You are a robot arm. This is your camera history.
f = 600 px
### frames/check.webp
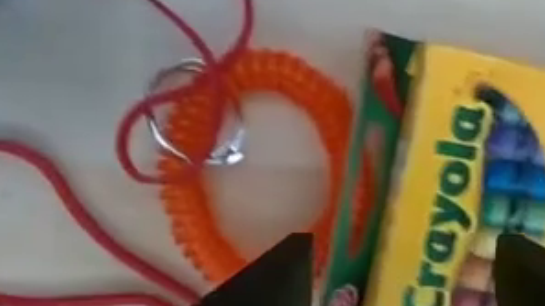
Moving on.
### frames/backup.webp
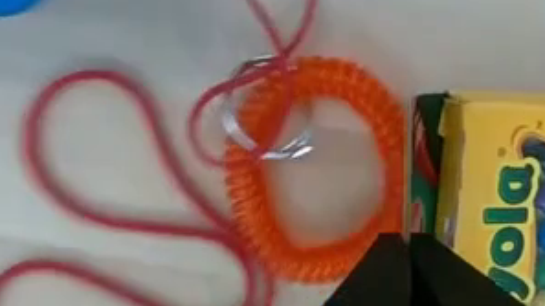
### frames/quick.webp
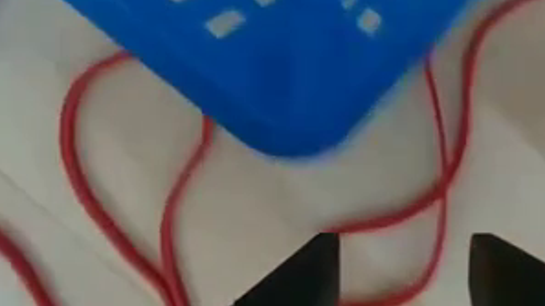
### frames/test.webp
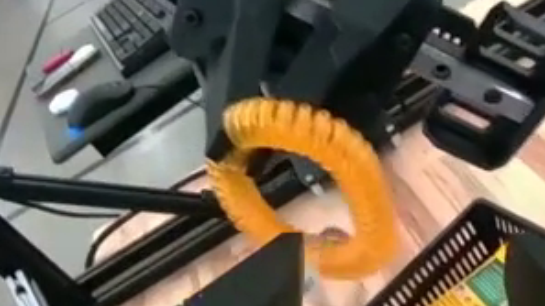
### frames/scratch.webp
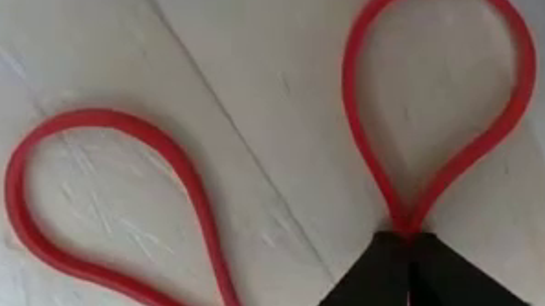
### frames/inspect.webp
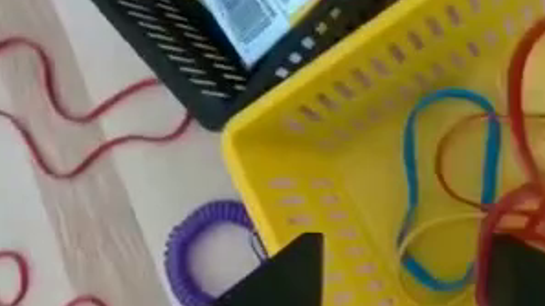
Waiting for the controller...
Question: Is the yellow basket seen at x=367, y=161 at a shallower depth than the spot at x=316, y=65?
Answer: No.

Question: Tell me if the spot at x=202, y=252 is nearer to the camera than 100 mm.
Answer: No.

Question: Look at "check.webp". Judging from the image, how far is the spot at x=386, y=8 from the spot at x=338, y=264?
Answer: About 60 mm.

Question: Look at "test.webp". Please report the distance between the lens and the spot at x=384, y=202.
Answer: About 127 mm.

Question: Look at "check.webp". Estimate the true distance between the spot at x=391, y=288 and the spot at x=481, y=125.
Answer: About 41 mm.

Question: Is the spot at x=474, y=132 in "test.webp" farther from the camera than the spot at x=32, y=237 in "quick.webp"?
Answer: Yes.

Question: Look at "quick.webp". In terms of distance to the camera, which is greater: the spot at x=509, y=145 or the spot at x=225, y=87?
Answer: The spot at x=509, y=145.

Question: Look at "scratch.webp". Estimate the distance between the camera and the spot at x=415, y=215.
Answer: About 92 mm.

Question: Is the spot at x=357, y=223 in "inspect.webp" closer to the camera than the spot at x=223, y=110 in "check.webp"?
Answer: No.

